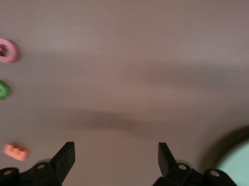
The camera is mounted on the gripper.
<question>How much should the claw move across and up or down to aim at the green letter seen at x=3, y=89? Round it.</question>
<answer>left: 18 centimetres, then up: 6 centimetres</answer>
<question>How far is the orange letter seen at x=16, y=151 from where the fingertips are? Round it.</question>
<answer>20 centimetres</answer>
<question>Give the straight-line distance between the pink letter seen at x=7, y=51 and the tool tip. Round it.</question>
<answer>21 centimetres</answer>
